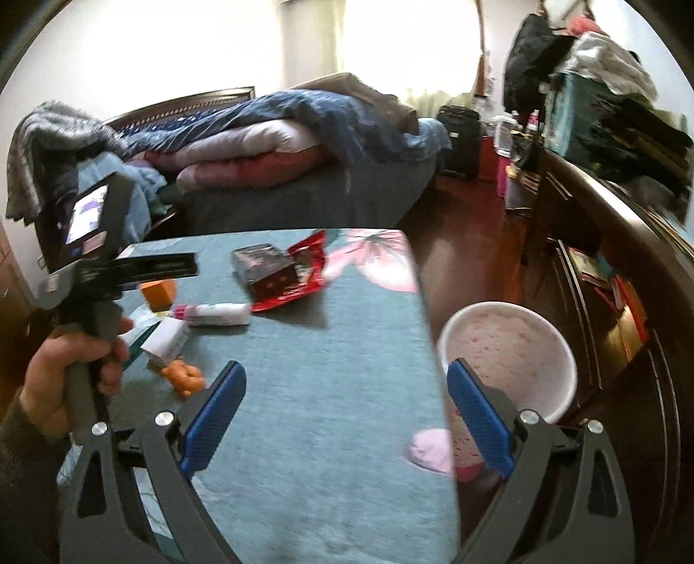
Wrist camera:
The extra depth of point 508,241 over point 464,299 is 372 mm.
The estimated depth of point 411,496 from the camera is 130 mm.
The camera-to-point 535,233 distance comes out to 1010 mm.
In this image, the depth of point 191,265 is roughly 213 mm.
